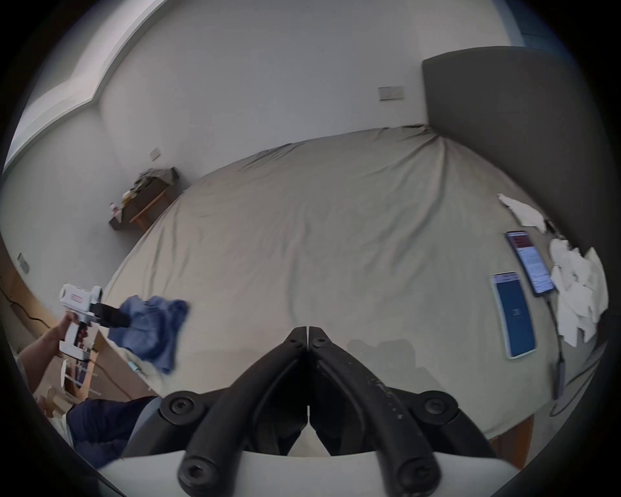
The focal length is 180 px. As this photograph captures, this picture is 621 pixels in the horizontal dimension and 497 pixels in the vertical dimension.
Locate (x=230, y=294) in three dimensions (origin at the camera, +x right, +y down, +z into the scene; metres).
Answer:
(-0.164, 0.093, 0.350)

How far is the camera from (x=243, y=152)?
1309 millimetres

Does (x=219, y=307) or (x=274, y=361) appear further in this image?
(x=219, y=307)

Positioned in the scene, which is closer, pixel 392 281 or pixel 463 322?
pixel 463 322

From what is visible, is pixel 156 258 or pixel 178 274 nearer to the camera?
pixel 178 274

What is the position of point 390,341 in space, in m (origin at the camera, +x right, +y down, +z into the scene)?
(0.108, 0.124, 0.213)

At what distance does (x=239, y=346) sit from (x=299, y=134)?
53.15 inches

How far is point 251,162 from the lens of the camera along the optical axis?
1.134 metres

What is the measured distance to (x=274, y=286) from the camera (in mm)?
335

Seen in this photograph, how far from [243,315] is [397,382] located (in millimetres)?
269

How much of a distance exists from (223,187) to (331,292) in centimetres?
89.7

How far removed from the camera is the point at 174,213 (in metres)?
0.925

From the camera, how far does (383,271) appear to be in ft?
0.964

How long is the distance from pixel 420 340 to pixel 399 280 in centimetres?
10.3

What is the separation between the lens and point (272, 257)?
0.394 meters

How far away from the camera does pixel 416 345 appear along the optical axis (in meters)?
0.196

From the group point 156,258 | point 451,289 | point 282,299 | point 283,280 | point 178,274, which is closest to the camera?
point 451,289

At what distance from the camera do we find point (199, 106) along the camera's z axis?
1.008 m

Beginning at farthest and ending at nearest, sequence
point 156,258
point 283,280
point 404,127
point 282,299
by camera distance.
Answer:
point 404,127
point 156,258
point 283,280
point 282,299

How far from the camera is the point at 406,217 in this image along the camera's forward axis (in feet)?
1.206

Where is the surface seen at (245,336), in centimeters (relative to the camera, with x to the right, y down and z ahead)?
(-10.9, 14.6, 27.5)

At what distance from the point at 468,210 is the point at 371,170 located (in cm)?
34.6

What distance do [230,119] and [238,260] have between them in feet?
4.324
